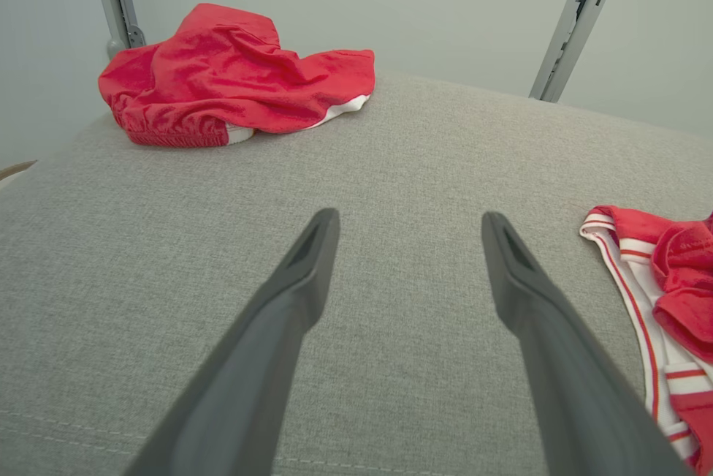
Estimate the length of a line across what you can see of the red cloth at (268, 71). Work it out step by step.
Physical size ~ 27.2 cm
Endpoints: (98, 80), (373, 66)
Size in pixels = sqrt((373 - 98)**2 + (80 - 66)**2) = 275 px
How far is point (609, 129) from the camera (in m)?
0.454
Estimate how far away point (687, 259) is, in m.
0.241
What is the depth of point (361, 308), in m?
0.213
